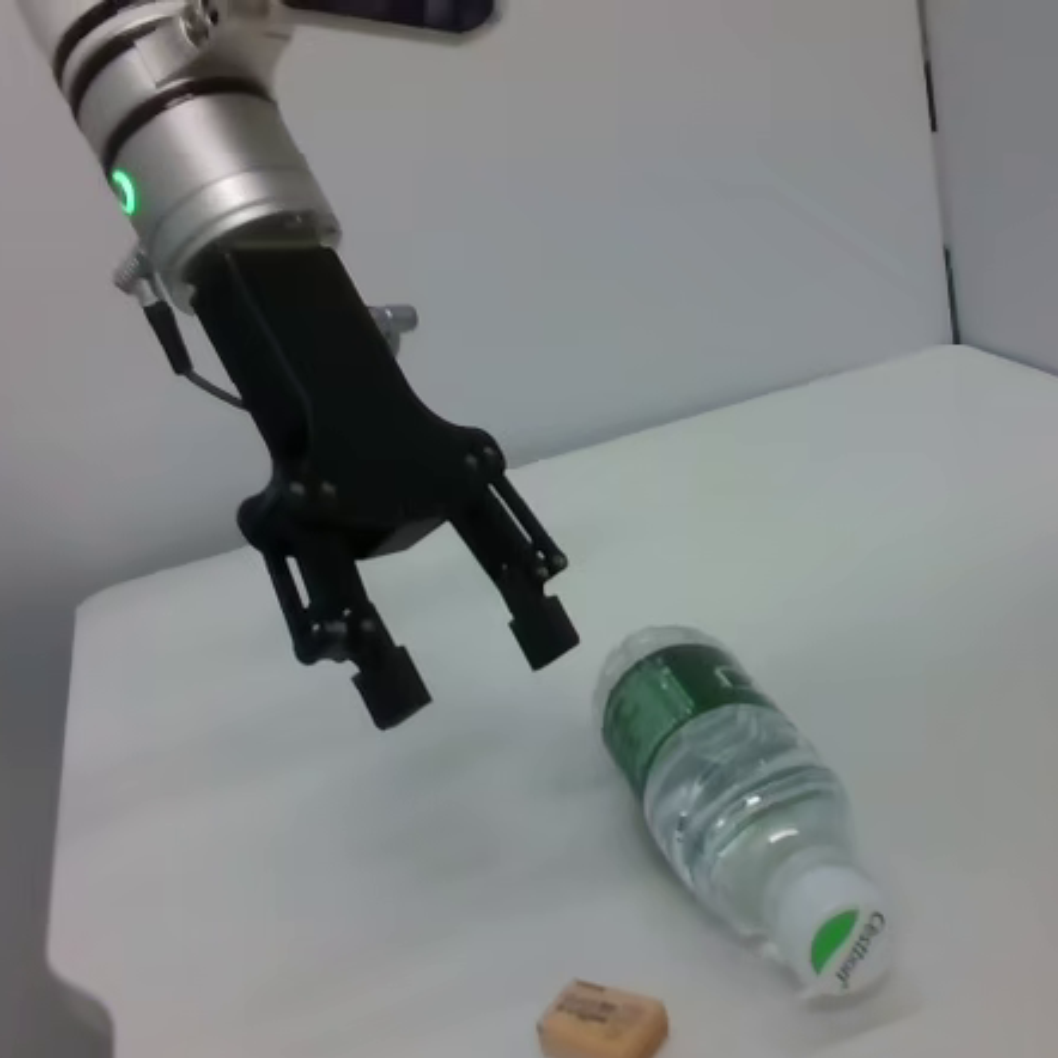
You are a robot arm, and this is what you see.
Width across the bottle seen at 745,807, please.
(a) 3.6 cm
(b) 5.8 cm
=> b
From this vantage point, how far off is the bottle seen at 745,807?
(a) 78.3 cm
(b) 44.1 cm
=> b
